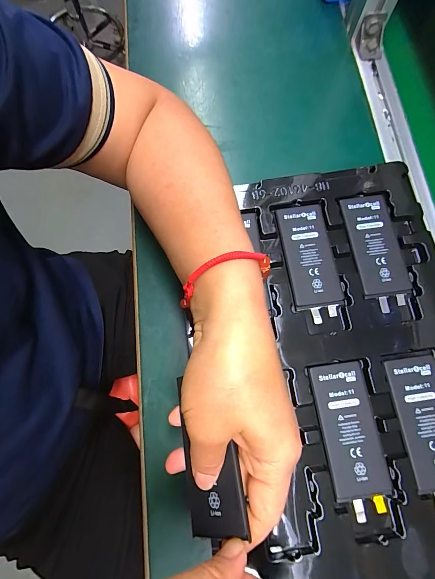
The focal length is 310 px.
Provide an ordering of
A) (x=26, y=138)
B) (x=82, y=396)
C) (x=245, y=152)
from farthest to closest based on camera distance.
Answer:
(x=245, y=152), (x=82, y=396), (x=26, y=138)

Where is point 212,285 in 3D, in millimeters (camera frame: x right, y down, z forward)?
(-3, -2, 179)

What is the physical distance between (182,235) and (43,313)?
16.9 centimetres

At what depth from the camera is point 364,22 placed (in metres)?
0.40

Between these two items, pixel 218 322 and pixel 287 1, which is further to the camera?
pixel 287 1

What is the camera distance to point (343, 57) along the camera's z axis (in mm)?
426

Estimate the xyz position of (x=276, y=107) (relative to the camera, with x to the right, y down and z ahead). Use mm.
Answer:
(72, -223, 381)

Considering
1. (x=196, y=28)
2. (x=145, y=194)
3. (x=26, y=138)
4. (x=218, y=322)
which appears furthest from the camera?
(x=196, y=28)

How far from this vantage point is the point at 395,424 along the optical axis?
241mm

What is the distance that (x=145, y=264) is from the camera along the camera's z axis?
32.8cm

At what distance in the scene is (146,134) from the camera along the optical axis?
243 mm

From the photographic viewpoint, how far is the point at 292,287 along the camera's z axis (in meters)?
0.28

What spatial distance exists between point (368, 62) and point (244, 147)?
208mm

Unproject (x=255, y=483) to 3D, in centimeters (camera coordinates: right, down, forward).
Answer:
(2.1, 10.6, 16.9)

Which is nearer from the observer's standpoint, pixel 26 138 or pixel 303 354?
pixel 26 138

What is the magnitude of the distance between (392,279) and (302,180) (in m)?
0.12

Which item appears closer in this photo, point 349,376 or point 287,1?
point 349,376

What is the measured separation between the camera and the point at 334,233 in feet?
0.95

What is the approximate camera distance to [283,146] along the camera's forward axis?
38.5 centimetres

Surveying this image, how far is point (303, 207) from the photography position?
0.29 metres

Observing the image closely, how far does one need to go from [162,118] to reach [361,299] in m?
0.23

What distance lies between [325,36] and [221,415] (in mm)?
516

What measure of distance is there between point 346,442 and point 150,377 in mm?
177
